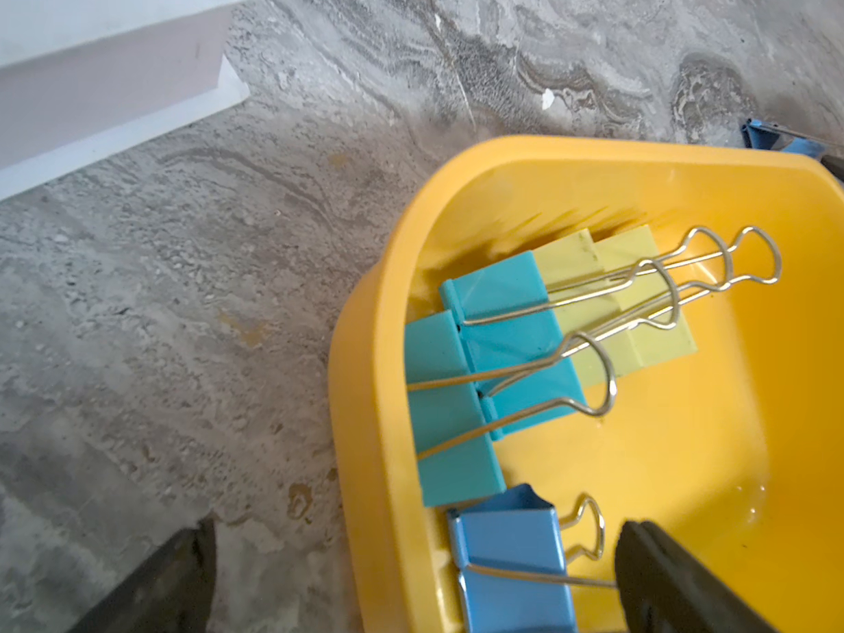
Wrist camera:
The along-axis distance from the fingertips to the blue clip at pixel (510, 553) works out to 18 millimetres.
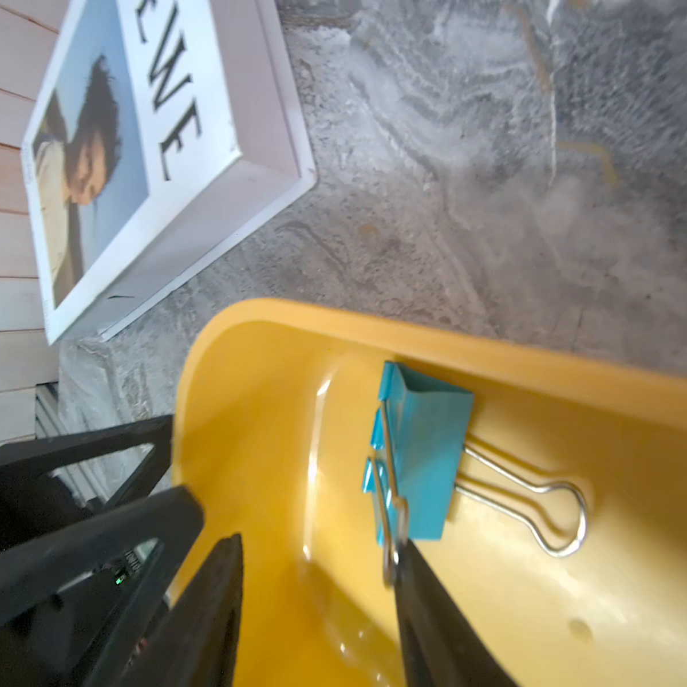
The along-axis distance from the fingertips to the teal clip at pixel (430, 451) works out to 29 millimetres.
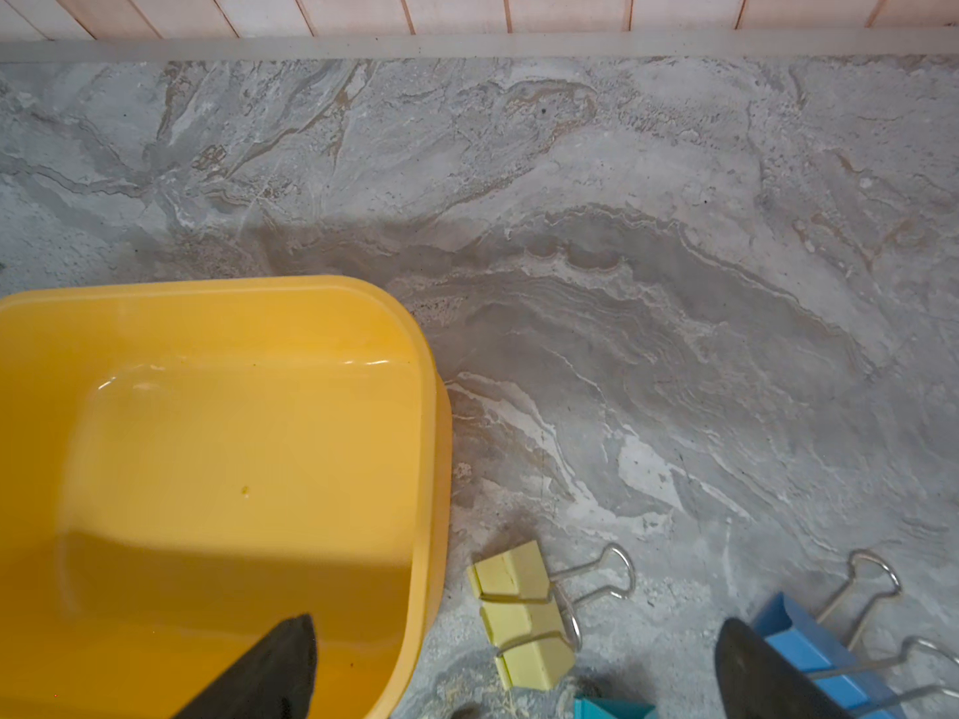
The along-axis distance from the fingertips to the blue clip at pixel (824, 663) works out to 42 millimetres.
